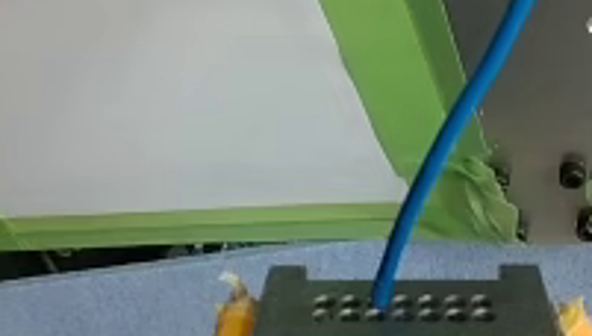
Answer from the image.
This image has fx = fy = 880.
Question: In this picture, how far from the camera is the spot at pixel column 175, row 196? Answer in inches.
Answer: Roughly 17 inches from the viewpoint.

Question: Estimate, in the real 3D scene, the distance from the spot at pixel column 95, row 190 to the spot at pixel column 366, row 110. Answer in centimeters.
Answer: Roughly 17 centimeters in a straight line.

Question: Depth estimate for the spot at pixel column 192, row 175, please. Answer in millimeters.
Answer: I'd say 425 millimeters.

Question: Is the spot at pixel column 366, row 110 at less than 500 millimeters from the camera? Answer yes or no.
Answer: yes

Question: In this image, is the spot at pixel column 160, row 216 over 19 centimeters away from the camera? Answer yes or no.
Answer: yes

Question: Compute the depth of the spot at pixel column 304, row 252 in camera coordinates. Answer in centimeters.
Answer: About 44 centimeters from the camera.

